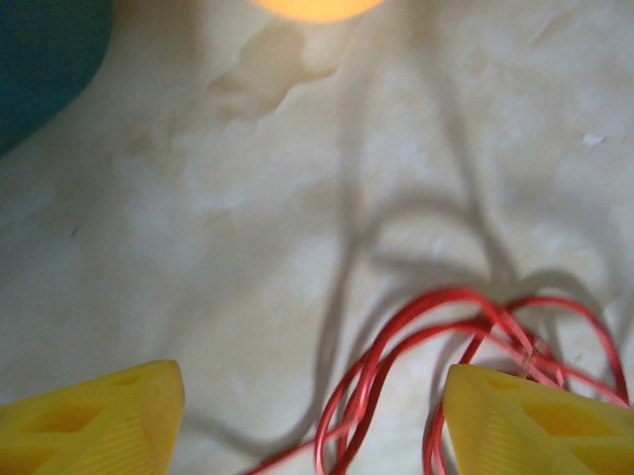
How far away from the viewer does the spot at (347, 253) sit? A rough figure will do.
roughly 14 centimeters

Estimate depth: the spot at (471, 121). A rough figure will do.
roughly 15 centimeters

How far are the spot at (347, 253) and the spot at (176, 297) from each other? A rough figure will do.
roughly 6 centimeters

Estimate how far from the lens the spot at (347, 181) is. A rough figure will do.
roughly 14 centimeters

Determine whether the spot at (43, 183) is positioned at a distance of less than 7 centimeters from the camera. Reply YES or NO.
NO

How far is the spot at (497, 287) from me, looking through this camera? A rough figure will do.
roughly 15 centimeters

